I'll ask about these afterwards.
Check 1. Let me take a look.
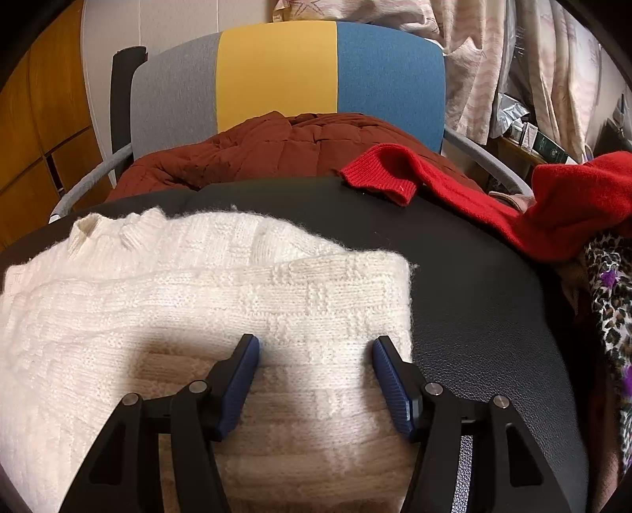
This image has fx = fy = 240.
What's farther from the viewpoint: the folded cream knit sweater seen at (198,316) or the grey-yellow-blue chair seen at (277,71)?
the grey-yellow-blue chair

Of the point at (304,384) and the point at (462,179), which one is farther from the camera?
the point at (462,179)

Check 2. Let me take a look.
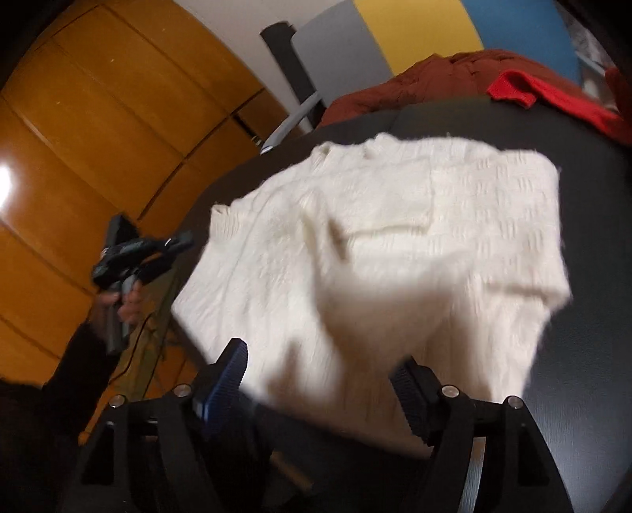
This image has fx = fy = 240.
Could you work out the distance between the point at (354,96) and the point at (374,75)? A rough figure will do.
roughly 24 centimetres

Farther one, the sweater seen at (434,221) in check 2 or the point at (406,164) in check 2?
the point at (406,164) in check 2

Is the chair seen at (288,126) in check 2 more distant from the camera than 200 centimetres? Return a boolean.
false

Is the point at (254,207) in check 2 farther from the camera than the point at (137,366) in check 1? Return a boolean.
true

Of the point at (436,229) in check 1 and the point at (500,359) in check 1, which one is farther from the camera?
the point at (436,229) in check 1

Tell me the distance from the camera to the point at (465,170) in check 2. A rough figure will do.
roughly 17 centimetres

